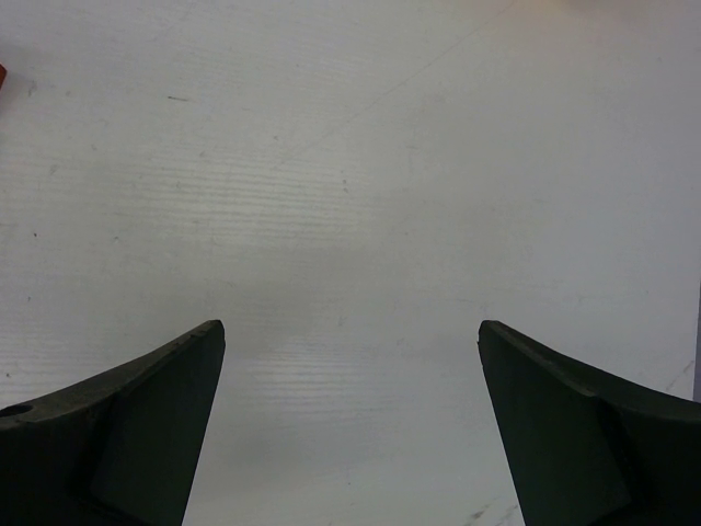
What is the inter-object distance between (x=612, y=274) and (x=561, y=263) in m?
0.05

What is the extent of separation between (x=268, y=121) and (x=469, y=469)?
24.2 centimetres

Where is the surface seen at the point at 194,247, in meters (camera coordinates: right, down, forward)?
(-0.083, -0.011, 0.216)

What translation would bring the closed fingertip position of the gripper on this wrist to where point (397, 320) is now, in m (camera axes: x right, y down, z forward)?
(0.024, 0.012, 0.104)

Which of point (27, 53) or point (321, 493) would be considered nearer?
point (27, 53)

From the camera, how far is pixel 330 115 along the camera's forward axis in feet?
0.78

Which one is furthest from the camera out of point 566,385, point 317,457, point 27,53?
point 317,457

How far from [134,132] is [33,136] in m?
0.04

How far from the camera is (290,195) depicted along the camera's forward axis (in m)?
0.23

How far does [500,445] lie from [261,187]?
22.0 cm

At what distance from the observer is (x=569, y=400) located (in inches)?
3.47

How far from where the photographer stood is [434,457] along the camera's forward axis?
0.27 meters

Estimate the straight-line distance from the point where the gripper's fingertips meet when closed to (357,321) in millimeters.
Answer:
97

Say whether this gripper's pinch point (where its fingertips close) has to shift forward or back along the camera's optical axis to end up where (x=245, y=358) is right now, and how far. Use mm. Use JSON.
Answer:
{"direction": "forward", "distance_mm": 77}

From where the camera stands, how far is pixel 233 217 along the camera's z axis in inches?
8.74

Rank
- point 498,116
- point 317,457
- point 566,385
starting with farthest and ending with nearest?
1. point 498,116
2. point 317,457
3. point 566,385

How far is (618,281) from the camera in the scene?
0.31 m

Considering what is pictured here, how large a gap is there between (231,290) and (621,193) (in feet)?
0.91

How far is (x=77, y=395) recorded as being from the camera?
8.4 cm

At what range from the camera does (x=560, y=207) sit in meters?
0.29

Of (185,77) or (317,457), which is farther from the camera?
(317,457)

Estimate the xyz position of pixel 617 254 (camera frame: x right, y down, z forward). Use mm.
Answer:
(186, -11, 307)

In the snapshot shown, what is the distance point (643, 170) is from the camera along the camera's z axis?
313mm

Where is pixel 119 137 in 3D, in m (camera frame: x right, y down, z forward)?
(-0.114, -0.063, 0.204)

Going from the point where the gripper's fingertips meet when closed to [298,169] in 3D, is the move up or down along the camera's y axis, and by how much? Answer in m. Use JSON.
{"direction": "up", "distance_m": 0.072}

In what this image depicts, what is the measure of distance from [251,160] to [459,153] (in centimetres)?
12.5

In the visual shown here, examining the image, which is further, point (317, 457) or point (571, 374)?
point (317, 457)
